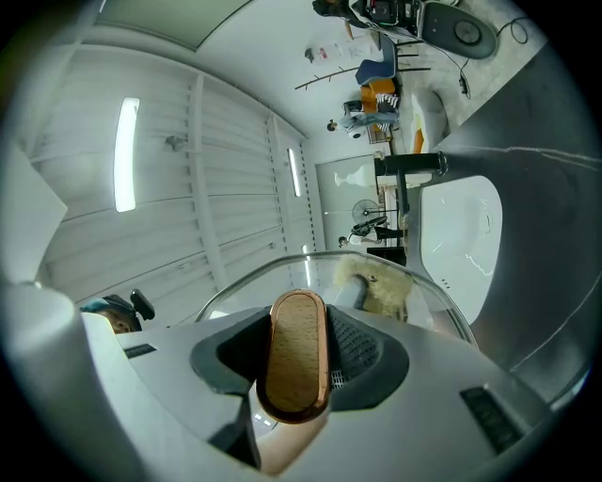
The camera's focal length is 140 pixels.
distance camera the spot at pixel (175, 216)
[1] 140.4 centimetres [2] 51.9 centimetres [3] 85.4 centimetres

[1] 140.4 centimetres

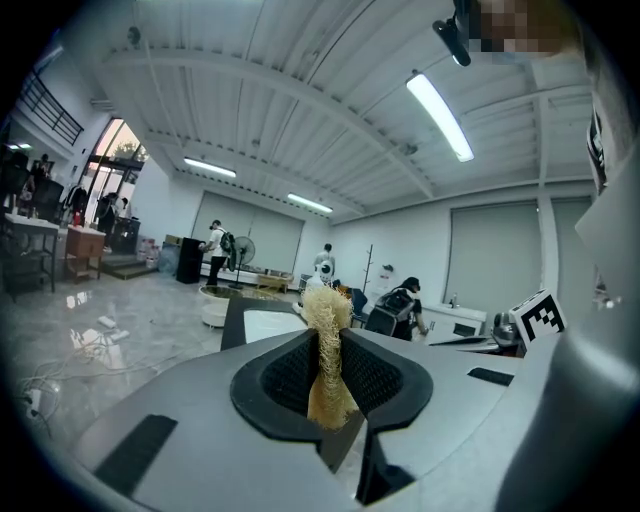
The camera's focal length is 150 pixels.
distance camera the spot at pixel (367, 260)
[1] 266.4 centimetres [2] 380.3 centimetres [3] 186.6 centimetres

[2] 380.3 centimetres

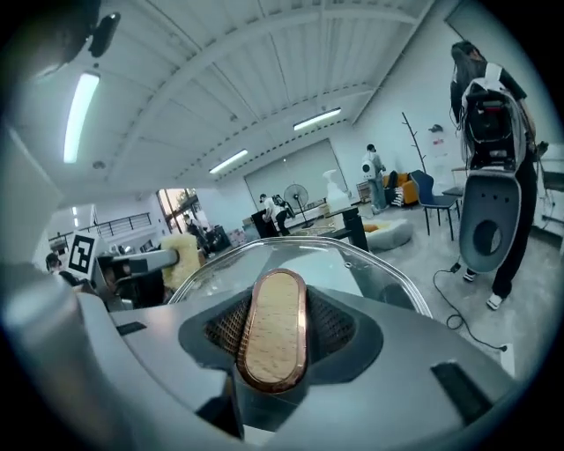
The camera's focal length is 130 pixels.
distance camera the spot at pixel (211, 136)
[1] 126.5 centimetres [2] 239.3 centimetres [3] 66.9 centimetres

[2] 239.3 centimetres

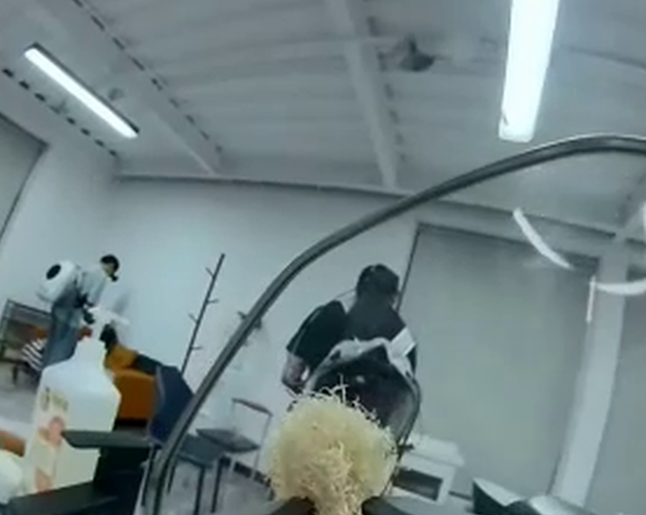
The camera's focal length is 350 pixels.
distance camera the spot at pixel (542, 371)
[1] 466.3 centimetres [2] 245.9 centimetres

[2] 245.9 centimetres

